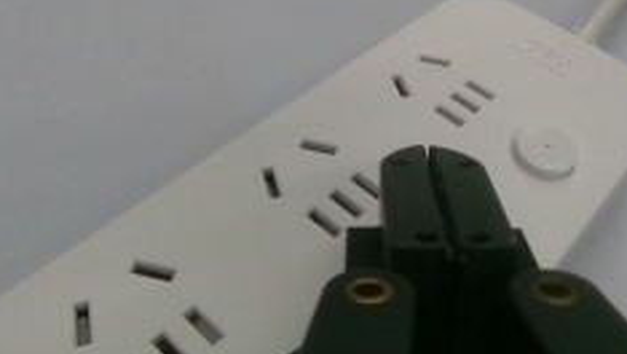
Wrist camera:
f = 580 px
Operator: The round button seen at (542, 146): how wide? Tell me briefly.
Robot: 1.4 cm wide.
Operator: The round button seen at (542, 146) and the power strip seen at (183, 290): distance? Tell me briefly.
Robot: It's about 8.1 cm.
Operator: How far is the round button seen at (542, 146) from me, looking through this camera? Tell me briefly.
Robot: Its depth is about 12.9 cm.
